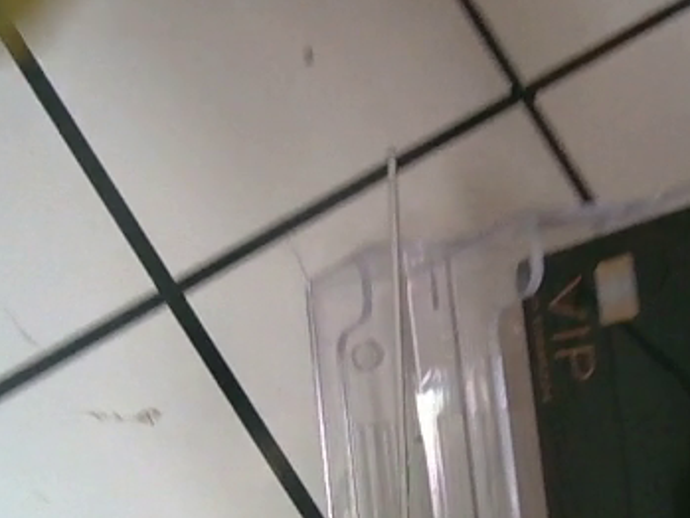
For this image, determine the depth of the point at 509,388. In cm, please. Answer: Roughly 18.2 centimeters.
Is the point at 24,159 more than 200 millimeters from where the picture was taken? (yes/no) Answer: No.
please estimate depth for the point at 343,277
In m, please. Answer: Estimated at 0.180 meters.
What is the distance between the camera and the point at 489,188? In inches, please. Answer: 7.6 inches, roughly.
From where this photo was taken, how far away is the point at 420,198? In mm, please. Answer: It's 188 millimeters away.
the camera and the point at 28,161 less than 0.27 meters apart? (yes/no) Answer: Yes.
